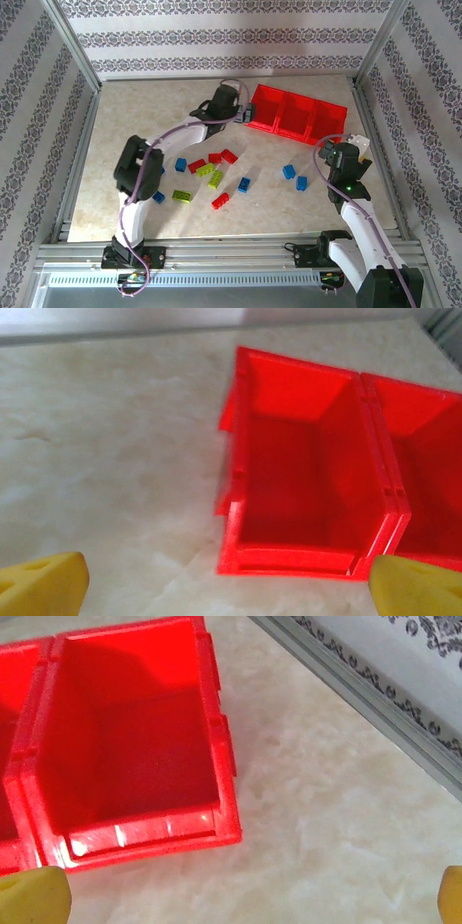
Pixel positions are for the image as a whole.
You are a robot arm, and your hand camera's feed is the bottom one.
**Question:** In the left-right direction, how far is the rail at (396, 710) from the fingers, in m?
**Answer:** Probably 0.142 m to the right.

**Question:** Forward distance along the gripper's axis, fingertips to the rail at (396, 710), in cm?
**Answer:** 27.8 cm more.

